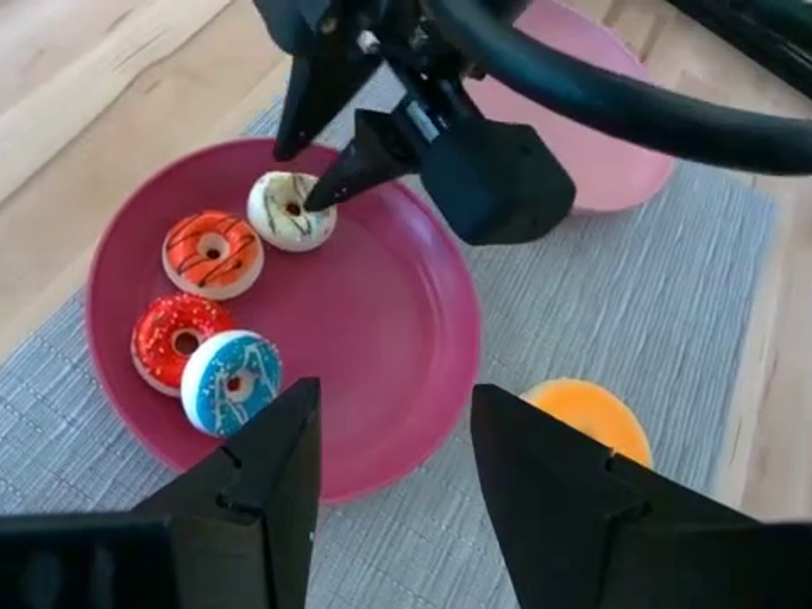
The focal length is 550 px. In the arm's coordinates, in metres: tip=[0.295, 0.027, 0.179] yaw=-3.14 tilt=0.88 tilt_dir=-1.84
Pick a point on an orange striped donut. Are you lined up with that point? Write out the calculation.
Orange striped donut: pixel (212, 254)
Going straight down, the gripper lands at: (258, 522)
Offset right in the picture ≈ -0.041 m
Offset up in the picture ≈ 0.134 m
Picture right, in the arm's axes = (cos(yaw), sin(yaw)) = (cos(-3.14), sin(-3.14)) = (-1.000, -0.002)
Picture up, in the arm's axes = (-sin(yaw), cos(yaw)) = (0.002, -1.000)
Move = offset right × picture right + offset up × picture up = -0.041 × (-1.000, -0.002) + 0.134 × (0.002, -1.000) = (0.041, -0.134) m
New position = tip + move = (0.295, 0.027) + (0.041, -0.134) = (0.336, -0.107) m
Length of the move = √(0.041² + (-0.134)²) = 0.140 m
Lined up (within 0.02 m)? 0.140 ≥ 0.02, so no
